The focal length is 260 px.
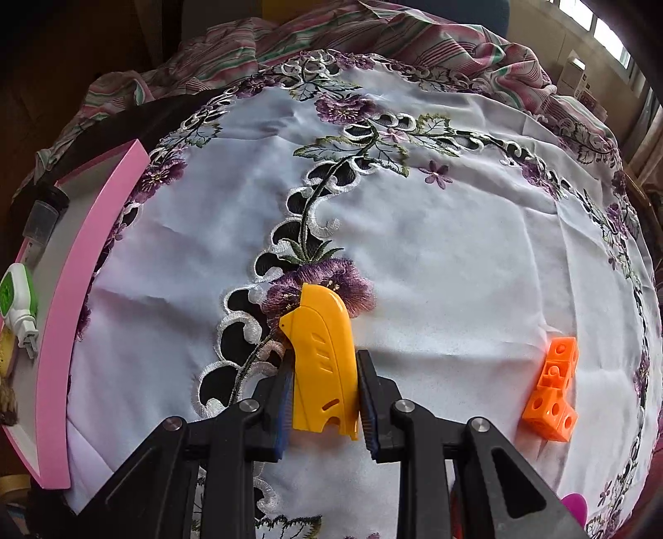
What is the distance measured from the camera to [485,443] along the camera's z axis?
0.05 meters

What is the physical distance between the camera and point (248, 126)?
0.679 feet

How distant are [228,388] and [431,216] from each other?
168mm

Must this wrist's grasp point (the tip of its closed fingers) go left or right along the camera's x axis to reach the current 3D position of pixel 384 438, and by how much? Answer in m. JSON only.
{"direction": "right", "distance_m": 0.017}

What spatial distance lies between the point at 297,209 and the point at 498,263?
0.478 feet

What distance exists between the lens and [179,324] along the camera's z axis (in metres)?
0.13

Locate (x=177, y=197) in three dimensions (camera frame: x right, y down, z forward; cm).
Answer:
(-11.9, -7.4, 17.1)

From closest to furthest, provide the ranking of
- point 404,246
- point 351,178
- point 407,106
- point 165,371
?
point 165,371
point 404,246
point 351,178
point 407,106

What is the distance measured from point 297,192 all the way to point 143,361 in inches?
5.96

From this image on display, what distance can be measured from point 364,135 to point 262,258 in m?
0.15

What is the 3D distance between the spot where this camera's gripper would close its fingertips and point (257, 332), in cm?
4.0

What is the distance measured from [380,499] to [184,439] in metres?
0.10

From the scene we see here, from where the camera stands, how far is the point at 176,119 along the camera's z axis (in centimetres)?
23.9

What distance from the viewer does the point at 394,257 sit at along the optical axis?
0.491 ft

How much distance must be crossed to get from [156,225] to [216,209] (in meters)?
0.05

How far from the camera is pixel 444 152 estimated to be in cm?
19.1

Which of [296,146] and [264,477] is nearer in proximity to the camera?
[264,477]

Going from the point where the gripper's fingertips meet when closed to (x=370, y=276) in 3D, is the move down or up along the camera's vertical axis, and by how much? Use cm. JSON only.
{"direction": "up", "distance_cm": 4.4}

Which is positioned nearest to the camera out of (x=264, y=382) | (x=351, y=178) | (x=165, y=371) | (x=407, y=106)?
(x=264, y=382)

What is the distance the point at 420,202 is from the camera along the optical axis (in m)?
0.17

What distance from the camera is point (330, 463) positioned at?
10.3 centimetres

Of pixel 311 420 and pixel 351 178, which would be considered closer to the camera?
pixel 311 420

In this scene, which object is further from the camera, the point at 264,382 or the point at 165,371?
the point at 165,371

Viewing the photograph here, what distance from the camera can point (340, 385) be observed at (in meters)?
0.10

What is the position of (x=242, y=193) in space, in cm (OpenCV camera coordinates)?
(-6.1, -7.1, 17.0)

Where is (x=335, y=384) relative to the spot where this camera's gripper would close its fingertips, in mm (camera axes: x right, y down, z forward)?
(3, 3, -28)

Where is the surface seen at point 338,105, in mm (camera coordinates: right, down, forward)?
(14, -199, 222)
